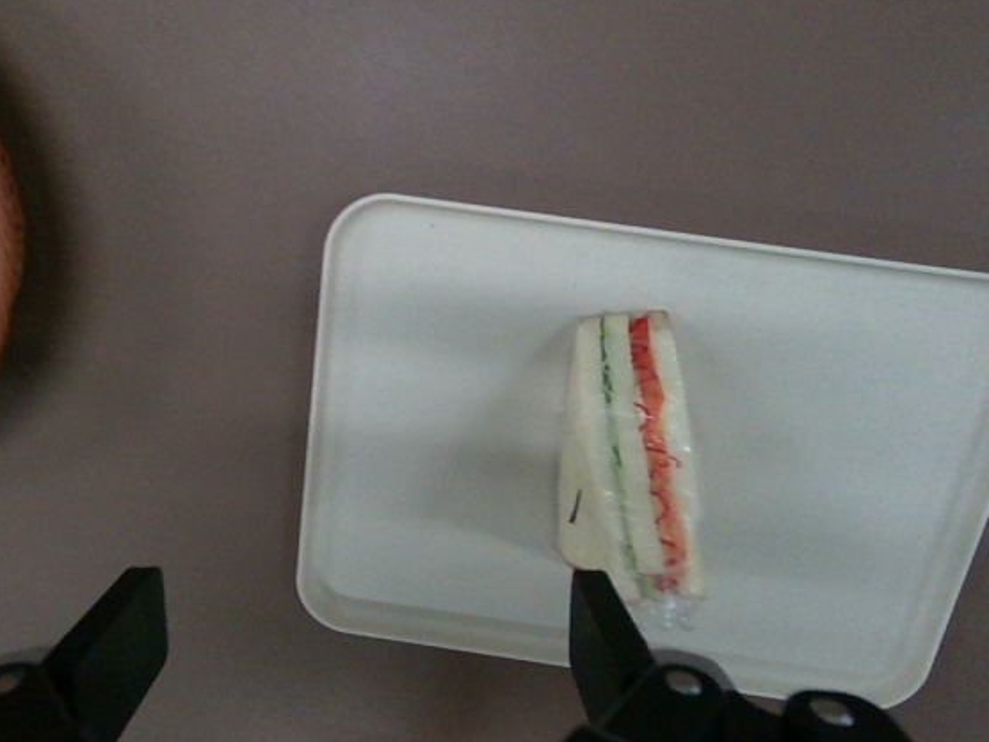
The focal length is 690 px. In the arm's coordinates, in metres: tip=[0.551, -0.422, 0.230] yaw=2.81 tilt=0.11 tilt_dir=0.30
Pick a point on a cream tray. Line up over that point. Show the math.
Cream tray: pixel (438, 381)
Where the gripper would land: (435, 356)
Offset right in the picture ≈ 0.002 m
Offset up in the picture ≈ -0.015 m
Picture right, in the arm's axes = (cos(yaw), sin(yaw)) = (cos(2.81), sin(2.81)) = (-0.946, 0.326)
Picture up, in the arm's axes = (-sin(yaw), cos(yaw)) = (-0.326, -0.946)
Move = offset right * picture right + offset up * picture up = 0.002 * (-0.946, 0.326) + (-0.015) * (-0.326, -0.946) = (0.003, 0.015) m
New position = tip + move = (0.551, -0.422) + (0.003, 0.015) = (0.554, -0.407) m
Length of the move = sqrt(0.003^2 + 0.015^2) = 0.015 m
Lined up before moving (within 0.02 m)? 0.015 < 0.02, so yes
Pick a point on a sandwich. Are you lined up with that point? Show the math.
Sandwich: pixel (634, 456)
Where the gripper would land: (435, 356)
Offset right in the picture ≈ 0.097 m
Offset up in the picture ≈ -0.032 m
Picture right, in the arm's axes = (cos(yaw), sin(yaw)) = (cos(2.81), sin(2.81)) = (-0.946, 0.326)
Picture up, in the arm's axes = (-sin(yaw), cos(yaw)) = (-0.326, -0.946)
Move = offset right * picture right + offset up * picture up = 0.097 * (-0.946, 0.326) + (-0.032) * (-0.326, -0.946) = (-0.081, 0.062) m
New position = tip + move = (0.551, -0.422) + (-0.081, 0.062) = (0.470, -0.360) m
Length of the move = sqrt((-0.081)^2 + 0.062^2) = 0.102 m
Lined up (within 0.02 m)? 0.102 >= 0.02, so no
